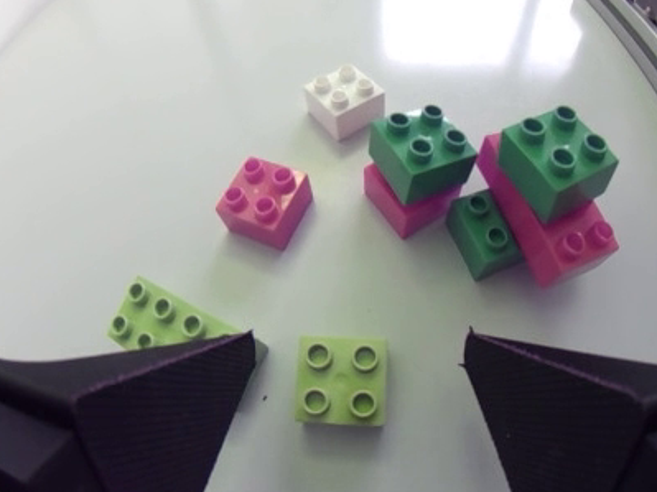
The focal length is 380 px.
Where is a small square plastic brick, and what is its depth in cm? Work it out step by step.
Position in the image: (344, 380)
Edge pixels: (296, 379), (385, 383)
Size in pixels = sqrt((385 - 296)^2 + (383 - 379)^2) = 89 px
Actual size: about 3.0 cm
Distance from the camera = focal length * actual size / size in pixels = 380 * 3.0 / 89 = 12.8 cm
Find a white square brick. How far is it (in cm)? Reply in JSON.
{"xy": [343, 99], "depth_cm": 17.5}
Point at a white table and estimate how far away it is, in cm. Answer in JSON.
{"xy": [46, 142], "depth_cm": 21.4}
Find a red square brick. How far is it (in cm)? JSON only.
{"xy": [264, 199], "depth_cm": 15.2}
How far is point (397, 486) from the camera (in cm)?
12.0
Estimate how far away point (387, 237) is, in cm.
16.6
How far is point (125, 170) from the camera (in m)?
0.192
